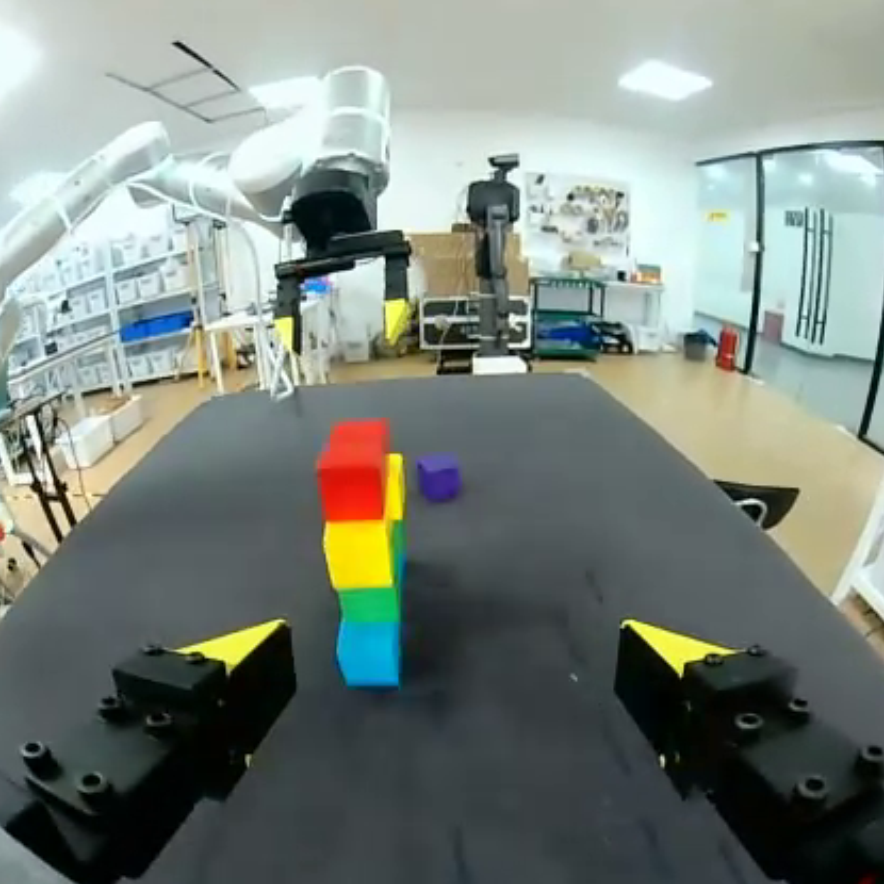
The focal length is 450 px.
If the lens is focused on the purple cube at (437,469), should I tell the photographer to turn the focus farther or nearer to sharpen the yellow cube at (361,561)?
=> nearer
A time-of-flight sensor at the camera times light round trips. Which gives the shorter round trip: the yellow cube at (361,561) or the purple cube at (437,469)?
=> the yellow cube
